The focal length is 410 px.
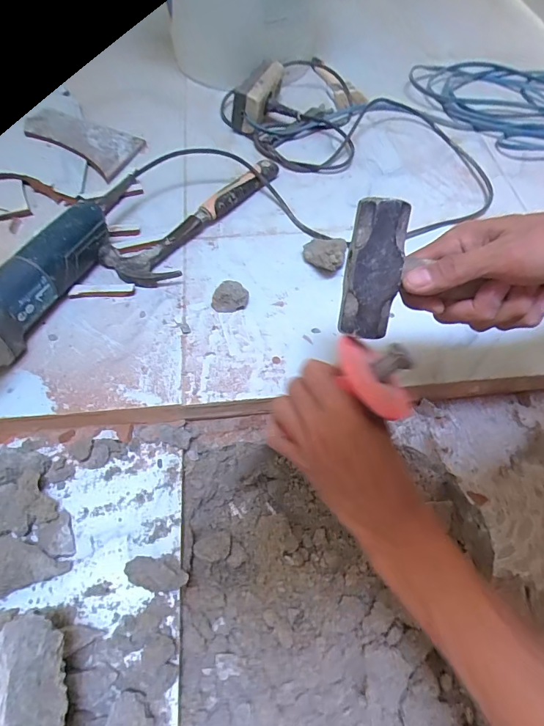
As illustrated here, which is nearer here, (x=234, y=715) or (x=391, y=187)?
(x=234, y=715)

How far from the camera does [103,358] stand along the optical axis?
455 millimetres

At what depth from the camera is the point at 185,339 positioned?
0.473 m

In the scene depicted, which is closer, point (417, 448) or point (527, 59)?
point (417, 448)

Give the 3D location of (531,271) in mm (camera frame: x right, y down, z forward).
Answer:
(177, -62, 280)

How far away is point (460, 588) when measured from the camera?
25.3 cm

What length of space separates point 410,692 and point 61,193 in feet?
2.302

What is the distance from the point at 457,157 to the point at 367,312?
0.526 meters

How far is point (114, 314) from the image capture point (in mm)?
486

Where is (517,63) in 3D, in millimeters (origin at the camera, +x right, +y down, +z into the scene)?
(724, -881, 1207)

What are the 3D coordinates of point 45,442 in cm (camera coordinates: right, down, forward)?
(-24.1, 8.5, 43.7)

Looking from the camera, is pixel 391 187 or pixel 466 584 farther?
pixel 391 187

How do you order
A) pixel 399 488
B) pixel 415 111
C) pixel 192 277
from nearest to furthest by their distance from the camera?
1. pixel 399 488
2. pixel 192 277
3. pixel 415 111

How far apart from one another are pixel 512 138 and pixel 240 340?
61.3 cm

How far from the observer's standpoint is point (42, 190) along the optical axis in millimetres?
581

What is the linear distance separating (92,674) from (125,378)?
0.260 m

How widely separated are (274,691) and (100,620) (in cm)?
16.3

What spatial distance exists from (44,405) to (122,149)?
16.87 inches

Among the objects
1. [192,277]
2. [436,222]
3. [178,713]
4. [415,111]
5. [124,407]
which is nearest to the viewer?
[178,713]

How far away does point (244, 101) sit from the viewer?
2.043 ft

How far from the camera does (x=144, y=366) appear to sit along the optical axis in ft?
1.485

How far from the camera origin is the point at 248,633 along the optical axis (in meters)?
0.369

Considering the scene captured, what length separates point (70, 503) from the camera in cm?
40.6
